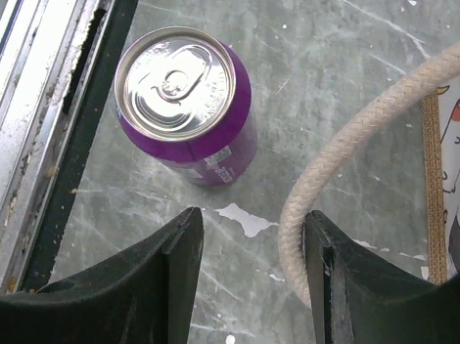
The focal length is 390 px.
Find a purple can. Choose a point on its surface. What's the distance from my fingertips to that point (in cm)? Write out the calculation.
Where the fingertips would meet: at (259, 213), depth: about 14.9 cm
Purple can: at (183, 89), depth: about 16.8 cm
Forward = object depth - fingertip depth = 16.8 - 14.9 = 1.9 cm
Right of the fingertips: about -3.4 cm
Down from the fingertips: about -5.2 cm
Distance = sqrt(forward^2 + right^2 + down^2) = sqrt(1.9^2 + (-3.4)^2 + (-5.2)^2) = 6.5 cm
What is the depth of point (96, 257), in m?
0.269
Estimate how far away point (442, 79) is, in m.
0.125
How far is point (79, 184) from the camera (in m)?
0.279
